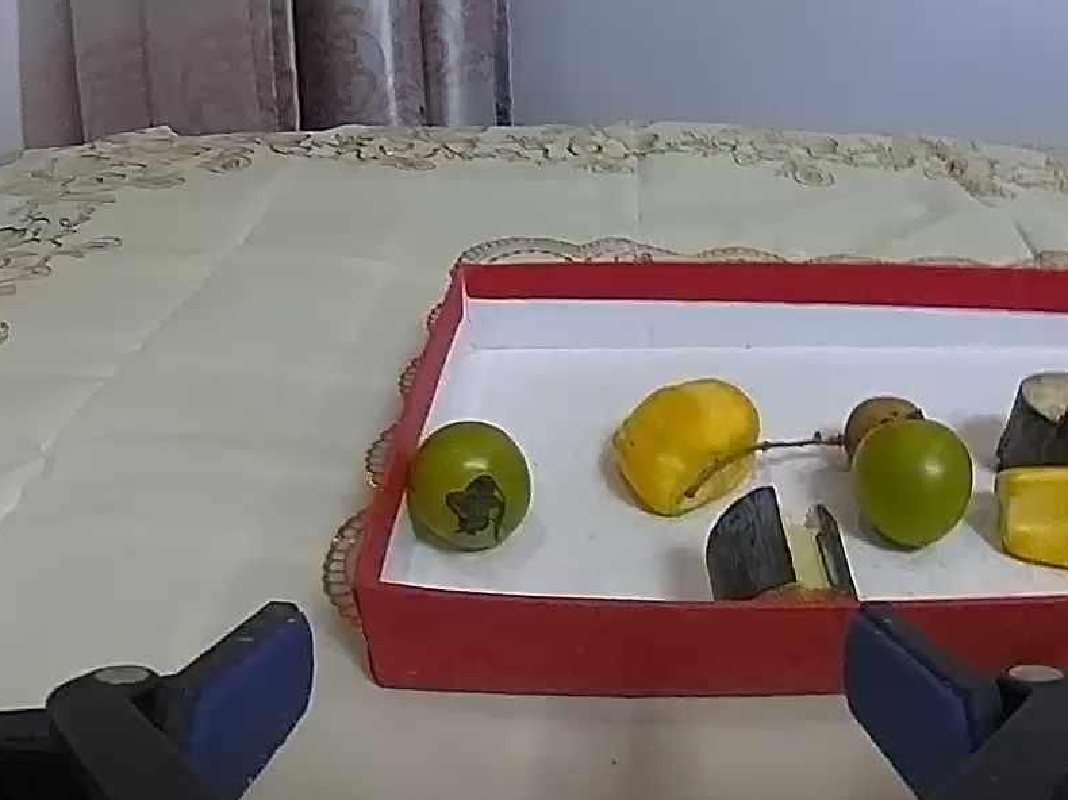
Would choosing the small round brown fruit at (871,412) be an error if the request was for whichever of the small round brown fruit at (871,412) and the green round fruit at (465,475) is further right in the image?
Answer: No.
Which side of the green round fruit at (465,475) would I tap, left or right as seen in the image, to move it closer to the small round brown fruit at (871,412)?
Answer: Left.
